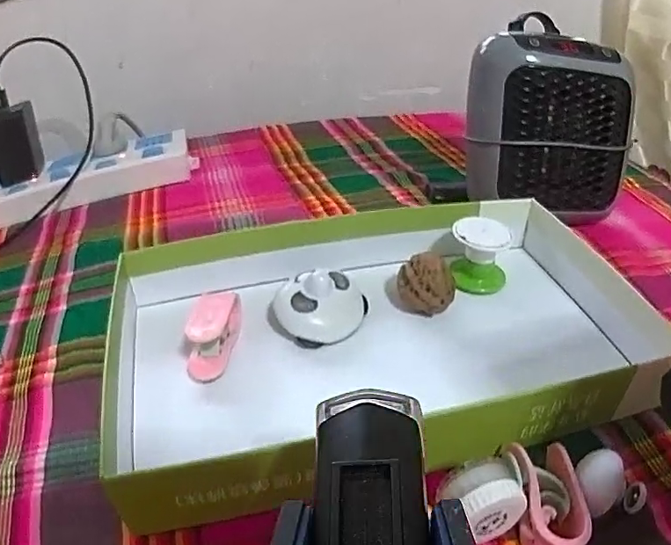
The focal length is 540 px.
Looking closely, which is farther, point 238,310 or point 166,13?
point 166,13

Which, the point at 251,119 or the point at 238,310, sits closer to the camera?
the point at 238,310

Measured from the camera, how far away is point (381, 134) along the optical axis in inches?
20.80

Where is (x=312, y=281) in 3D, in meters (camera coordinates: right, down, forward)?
(-0.011, 0.004, 0.256)

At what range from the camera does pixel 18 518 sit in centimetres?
17.2

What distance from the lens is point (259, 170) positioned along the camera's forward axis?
1.474 ft

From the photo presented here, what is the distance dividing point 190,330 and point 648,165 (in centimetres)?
75.8

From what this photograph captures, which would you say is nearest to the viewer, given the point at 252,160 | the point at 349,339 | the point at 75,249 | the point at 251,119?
the point at 349,339

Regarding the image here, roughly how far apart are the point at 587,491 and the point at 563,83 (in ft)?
0.809

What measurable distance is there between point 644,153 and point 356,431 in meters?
0.787

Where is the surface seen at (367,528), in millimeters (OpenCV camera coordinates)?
(6, 51, 99)

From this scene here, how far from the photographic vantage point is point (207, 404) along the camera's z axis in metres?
0.221

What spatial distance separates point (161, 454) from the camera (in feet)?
0.647

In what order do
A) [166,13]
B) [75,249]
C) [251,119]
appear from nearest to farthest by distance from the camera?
1. [75,249]
2. [166,13]
3. [251,119]

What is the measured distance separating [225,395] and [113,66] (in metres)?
0.461

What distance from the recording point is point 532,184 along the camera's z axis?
12.98 inches

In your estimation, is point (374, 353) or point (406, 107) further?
point (406, 107)

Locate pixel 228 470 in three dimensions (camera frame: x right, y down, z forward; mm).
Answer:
(-34, 61, 158)

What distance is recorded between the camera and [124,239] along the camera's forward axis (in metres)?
0.350

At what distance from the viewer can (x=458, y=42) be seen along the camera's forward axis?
2.050ft

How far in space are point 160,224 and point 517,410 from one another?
0.280 m

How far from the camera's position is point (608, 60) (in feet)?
0.980

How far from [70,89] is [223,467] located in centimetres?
52.4
